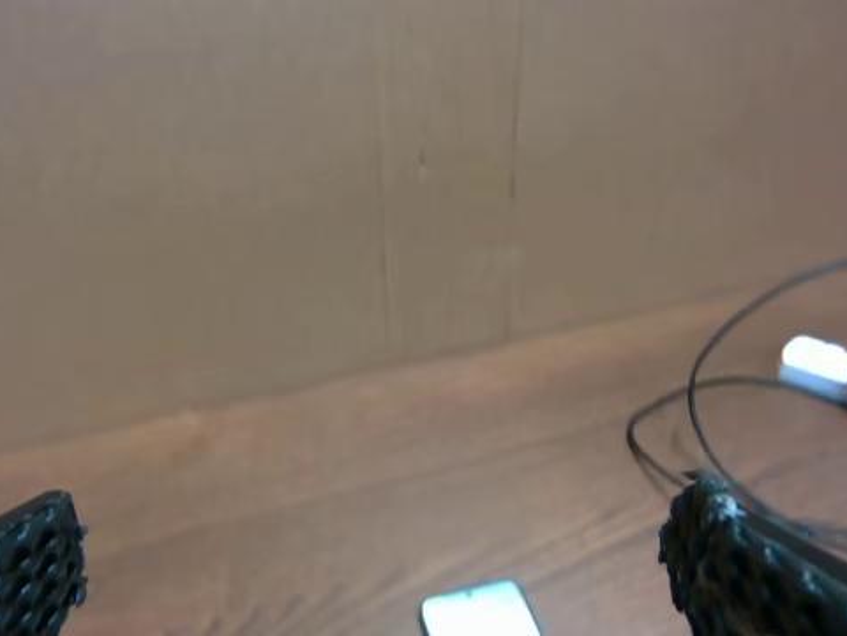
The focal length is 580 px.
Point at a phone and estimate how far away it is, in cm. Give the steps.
Location: (484, 610)
Edges: (420, 607), (528, 607)
Apparent size = 528 - 420 = 108 px
Actual size: about 7.6 cm
Distance from the camera = focal length * actual size / apparent size = 580 * 7.6 / 108 = 40.8 cm
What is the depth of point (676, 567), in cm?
9.2
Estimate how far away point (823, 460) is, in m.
0.498
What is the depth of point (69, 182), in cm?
50.2
